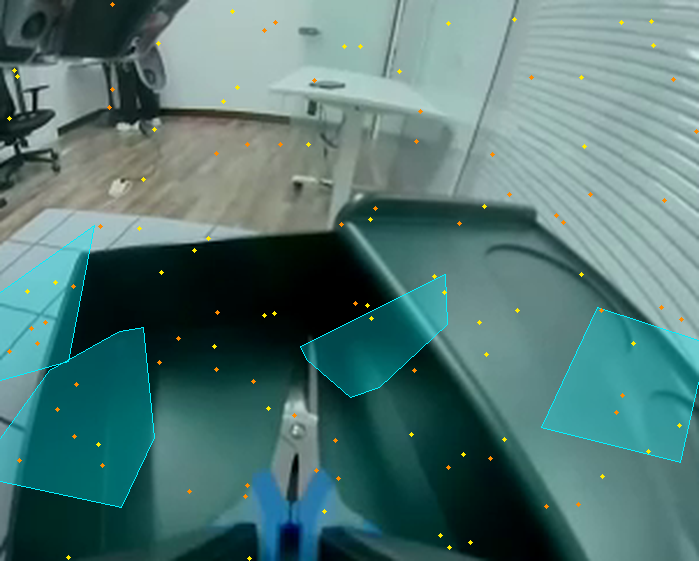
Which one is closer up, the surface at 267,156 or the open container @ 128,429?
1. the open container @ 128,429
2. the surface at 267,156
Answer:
1. the open container @ 128,429
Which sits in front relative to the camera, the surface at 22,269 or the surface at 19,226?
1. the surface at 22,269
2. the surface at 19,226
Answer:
1. the surface at 22,269
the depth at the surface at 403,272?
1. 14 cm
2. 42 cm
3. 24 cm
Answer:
1. 14 cm
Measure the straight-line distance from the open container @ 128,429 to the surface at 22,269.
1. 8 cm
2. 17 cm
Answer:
2. 17 cm
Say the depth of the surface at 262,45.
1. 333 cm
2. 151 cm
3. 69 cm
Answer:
1. 333 cm
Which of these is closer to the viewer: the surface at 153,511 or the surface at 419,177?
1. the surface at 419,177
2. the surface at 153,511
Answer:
2. the surface at 153,511
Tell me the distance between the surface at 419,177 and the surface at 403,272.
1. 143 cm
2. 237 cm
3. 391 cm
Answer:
1. 143 cm
